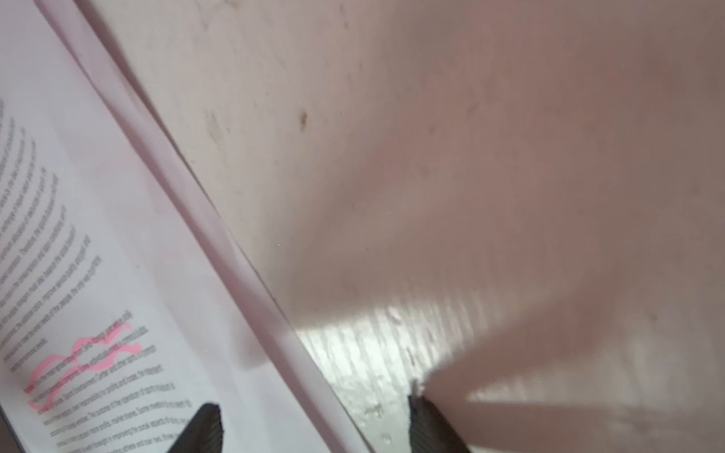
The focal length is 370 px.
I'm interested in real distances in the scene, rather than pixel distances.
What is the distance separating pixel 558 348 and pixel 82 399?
192 mm

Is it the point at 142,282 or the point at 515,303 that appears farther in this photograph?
the point at 142,282

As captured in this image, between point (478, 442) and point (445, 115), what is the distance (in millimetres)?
73

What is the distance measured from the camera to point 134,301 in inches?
4.82

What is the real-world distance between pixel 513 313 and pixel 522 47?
0.048 m

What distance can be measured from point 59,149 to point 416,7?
0.117 m

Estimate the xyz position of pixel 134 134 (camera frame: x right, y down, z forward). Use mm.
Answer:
(-65, -25, 97)

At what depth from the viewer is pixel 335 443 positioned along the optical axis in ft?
0.371

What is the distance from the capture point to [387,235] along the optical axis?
0.279ft

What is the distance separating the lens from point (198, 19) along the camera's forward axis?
80mm

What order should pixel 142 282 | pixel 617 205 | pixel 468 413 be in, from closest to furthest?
pixel 617 205, pixel 468 413, pixel 142 282

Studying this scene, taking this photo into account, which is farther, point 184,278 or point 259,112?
point 184,278

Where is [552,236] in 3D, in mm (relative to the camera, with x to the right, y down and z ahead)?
(34, 2, 75)

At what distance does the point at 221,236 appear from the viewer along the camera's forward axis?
10.0 cm

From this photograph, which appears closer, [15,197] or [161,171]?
[161,171]

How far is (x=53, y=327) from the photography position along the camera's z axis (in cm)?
14.8

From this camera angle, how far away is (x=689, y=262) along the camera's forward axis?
0.070 meters

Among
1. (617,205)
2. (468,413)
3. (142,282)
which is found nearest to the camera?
(617,205)

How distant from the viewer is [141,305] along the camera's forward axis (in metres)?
0.122

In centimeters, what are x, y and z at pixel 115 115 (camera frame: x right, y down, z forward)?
(-7.1, -3.0, 9.7)

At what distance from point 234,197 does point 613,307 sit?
0.084 metres

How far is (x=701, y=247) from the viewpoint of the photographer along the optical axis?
0.226 feet

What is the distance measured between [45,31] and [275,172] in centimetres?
8.2
